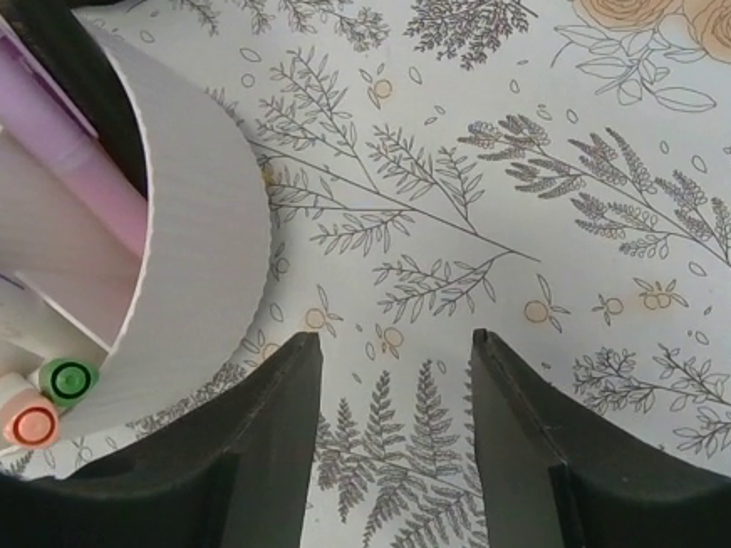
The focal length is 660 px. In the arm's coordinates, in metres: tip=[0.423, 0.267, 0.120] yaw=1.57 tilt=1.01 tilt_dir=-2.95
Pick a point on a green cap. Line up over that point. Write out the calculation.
Green cap: pixel (67, 379)
Spot straight below the gripper: (479, 341)
Offset right in the image ~ -0.083 m
Offset up in the image ~ -0.009 m
Image right, in the arm's axes = (cos(yaw), sin(yaw)) = (cos(1.57), sin(1.57)) = (0.001, 1.000)
Image up, in the arm's axes = (-sin(yaw), cos(yaw)) = (-1.000, 0.001)
Move = offset right * image right + offset up * image up = -0.083 * (0.001, 1.000) + (-0.009) * (-1.000, 0.001) = (0.009, -0.083) m
Goal = tip + move = (0.423, 0.267) + (0.009, -0.083) = (0.432, 0.184) m
Distance to move = sqrt(0.009**2 + (-0.083)**2) = 0.083 m
Lined up before moving (within 0.02 m)? 0.083 >= 0.02, so no
